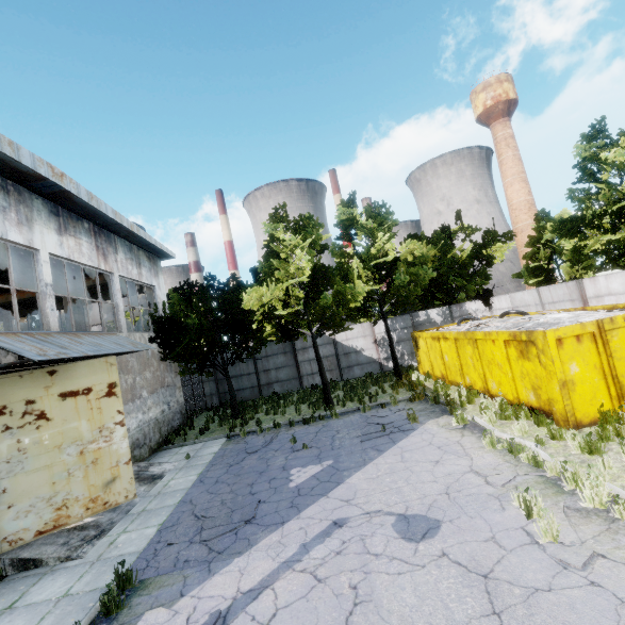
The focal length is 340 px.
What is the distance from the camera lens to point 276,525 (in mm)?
7291

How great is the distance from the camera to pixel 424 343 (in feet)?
61.5

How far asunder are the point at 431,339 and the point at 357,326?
763 centimetres

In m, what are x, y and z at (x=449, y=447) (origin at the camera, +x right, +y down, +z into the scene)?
(3.75, 3.68, 9.40)

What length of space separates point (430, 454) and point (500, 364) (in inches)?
175

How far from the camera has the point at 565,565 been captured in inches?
188

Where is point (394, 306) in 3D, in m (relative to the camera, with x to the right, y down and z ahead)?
(5.00, -0.40, 20.75)

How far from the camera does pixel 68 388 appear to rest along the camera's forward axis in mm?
8744

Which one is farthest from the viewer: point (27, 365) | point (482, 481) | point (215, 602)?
point (27, 365)

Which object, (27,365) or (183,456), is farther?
(183,456)

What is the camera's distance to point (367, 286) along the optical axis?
19003mm

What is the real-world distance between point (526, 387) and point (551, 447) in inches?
99.9

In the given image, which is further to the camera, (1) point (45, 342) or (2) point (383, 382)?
(2) point (383, 382)

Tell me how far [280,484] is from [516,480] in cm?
561

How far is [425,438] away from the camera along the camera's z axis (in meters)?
10.5

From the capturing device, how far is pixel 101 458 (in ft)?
29.3

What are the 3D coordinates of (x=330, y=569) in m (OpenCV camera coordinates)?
(0.30, 4.17, 5.65)

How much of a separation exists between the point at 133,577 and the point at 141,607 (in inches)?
40.1

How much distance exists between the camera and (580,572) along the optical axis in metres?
4.62

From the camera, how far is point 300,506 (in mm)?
7883

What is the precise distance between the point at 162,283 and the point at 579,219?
22.5 meters

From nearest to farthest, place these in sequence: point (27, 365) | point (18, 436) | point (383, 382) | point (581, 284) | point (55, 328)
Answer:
point (18, 436) → point (27, 365) → point (55, 328) → point (581, 284) → point (383, 382)
